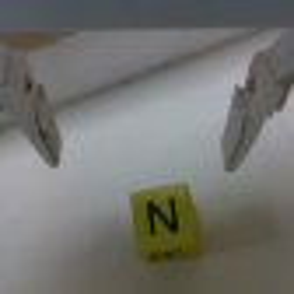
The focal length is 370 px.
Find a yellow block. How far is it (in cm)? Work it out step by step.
Pixel: (162, 218)
Opposite edges: (158, 191), (170, 256)
Size in the image = sqrt((170 - 158)**2 + (256 - 191)**2) = 66 px
Actual size ~ 3.5 cm
Distance = focal length * actual size / size in the image = 370 * 3.5 / 66 = 19.6 cm
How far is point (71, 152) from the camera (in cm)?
27.3
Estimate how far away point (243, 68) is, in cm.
27.5
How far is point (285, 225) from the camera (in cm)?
21.7
